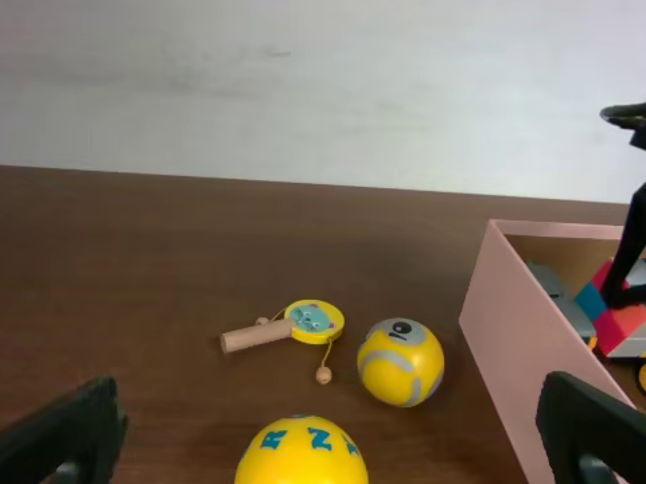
pixel (93, 69) vs pixel (323, 463), which is further away
Use a full sentence.
Of pixel (93, 69) and pixel (323, 463), the one sitting further away is pixel (93, 69).
Compute the norm of the vector from pixel (608, 235) to pixel (93, 69). Use cm. Use a full sentence.
From pixel (608, 235) to pixel (93, 69) it is 58.0 cm.
Give an estimate of the distance between pixel (70, 342) and pixel (260, 219). Use cm. Use a full sentence.
Measured in 3D, the distance from pixel (70, 342) to pixel (260, 219) is 24.0 cm.
What distance separates pixel (403, 93) from the camera in cm? Use a full sentence.
The camera sees pixel (403, 93) at a depth of 56.2 cm.
